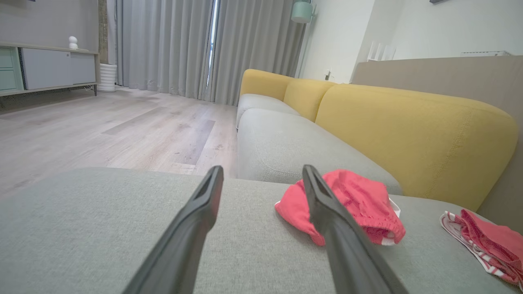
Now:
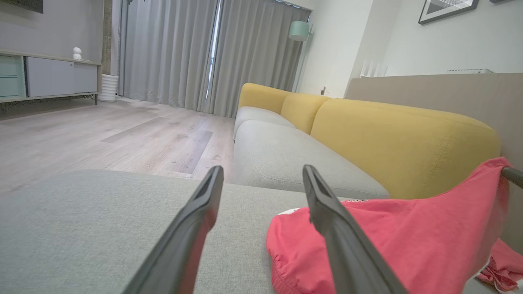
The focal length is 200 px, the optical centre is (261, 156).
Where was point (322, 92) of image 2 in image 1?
[326, 77]
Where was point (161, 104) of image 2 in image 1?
[161, 93]
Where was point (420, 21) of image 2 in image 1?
[431, 0]
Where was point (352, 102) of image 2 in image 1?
[359, 87]
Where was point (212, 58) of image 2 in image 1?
[212, 43]
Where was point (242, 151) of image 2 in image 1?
[246, 141]
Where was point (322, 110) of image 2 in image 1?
[327, 97]
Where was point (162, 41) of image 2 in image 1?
[159, 27]
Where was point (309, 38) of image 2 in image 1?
[313, 20]
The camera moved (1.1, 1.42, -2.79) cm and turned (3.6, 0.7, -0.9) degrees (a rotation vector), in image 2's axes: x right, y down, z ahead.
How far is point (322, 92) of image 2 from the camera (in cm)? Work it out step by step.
Same point in image 1: (326, 77)
Lens distortion: small
Corrected for the turn = (326, 77) rotated by (-3.6, -0.7, 0.9) degrees = (323, 92)
Parallax in x = 323 - 322 = 1 px, too small to triangulate
Estimated depth ≈ 234.4 cm
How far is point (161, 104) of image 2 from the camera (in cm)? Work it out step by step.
Same point in image 1: (161, 93)
Lens distortion: small
Corrected for the turn = (161, 93) rotated by (-3.6, -0.7, 0.9) degrees = (161, 105)
Parallax in y = 105 - 104 = 1 px, too small to triangulate
Estimated depth ≈ 331.0 cm
